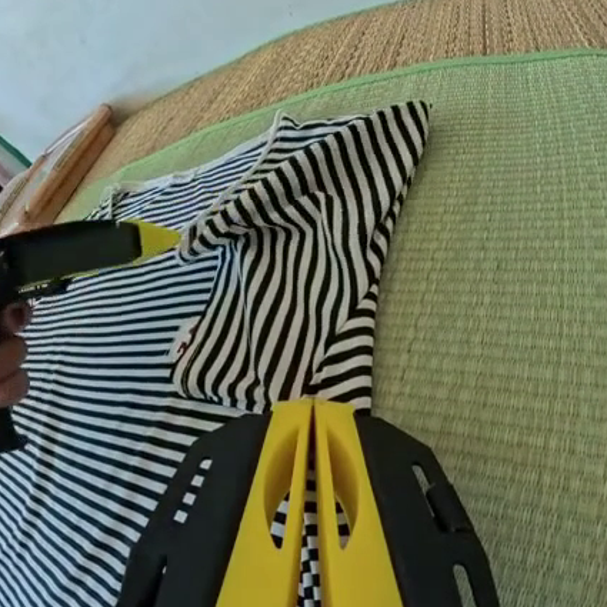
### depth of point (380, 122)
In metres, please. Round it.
0.28 m

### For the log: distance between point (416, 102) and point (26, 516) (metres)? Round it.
0.46 m

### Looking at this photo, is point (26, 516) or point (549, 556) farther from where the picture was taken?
point (26, 516)

